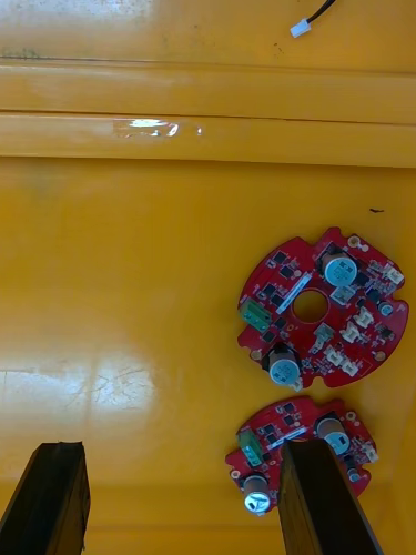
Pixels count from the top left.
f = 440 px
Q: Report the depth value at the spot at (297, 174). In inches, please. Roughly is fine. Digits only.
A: 9
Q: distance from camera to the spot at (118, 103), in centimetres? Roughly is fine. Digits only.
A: 14
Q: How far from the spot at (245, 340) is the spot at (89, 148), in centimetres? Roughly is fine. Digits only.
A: 15
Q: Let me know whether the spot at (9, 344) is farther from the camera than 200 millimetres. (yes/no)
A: Yes
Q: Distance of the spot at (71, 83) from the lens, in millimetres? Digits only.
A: 141
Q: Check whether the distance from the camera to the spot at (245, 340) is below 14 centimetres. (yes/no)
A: No
